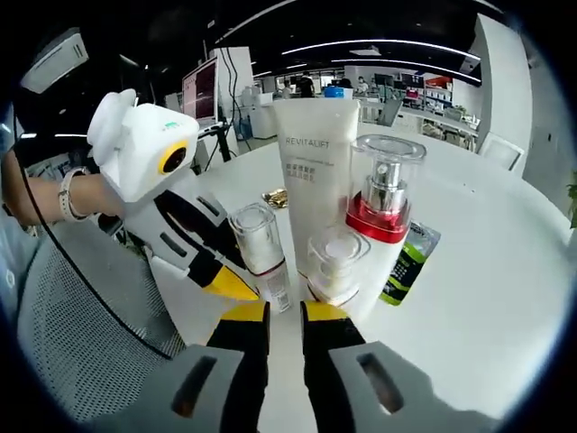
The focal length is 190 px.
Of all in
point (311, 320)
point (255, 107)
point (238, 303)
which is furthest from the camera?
point (255, 107)

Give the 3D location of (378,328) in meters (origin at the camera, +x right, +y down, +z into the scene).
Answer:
(0.092, 0.113, 0.150)

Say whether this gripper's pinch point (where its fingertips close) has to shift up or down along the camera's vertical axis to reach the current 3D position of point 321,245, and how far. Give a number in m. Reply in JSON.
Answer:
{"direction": "up", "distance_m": 0.040}

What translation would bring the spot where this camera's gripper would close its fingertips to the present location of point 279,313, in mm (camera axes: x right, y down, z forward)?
(-18, 47, 55)

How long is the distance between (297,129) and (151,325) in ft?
0.862

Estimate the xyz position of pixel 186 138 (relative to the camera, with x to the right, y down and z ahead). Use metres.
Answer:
(-0.067, -0.052, 0.106)

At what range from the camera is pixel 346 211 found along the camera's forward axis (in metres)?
0.110

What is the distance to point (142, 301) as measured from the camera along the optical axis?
0.186 meters

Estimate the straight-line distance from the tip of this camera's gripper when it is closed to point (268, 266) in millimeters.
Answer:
32

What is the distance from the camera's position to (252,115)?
3.455 m

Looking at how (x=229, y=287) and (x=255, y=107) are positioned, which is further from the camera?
(x=255, y=107)

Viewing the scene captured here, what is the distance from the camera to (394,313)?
0.158 meters

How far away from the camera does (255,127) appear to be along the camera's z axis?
141.03 inches

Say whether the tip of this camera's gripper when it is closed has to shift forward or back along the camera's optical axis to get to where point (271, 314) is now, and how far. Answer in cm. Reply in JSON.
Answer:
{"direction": "forward", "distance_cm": 5.5}

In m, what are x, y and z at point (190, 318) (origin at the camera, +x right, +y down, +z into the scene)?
(-0.113, 0.121, 0.181)

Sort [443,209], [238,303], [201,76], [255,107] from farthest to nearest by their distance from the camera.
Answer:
[255,107] > [201,76] > [443,209] > [238,303]

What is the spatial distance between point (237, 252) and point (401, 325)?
185mm

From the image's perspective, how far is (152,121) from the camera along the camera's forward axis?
0.284 ft

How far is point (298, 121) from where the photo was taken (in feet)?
0.342

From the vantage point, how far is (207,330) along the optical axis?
169 millimetres

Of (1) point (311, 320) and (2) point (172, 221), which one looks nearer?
(1) point (311, 320)

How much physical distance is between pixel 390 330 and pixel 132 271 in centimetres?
35.9

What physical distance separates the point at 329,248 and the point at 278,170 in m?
0.408

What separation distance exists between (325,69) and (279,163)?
5.583 metres

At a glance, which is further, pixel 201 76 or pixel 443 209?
pixel 201 76

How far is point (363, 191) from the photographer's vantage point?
0.099 meters

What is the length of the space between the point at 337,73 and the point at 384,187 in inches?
235.45
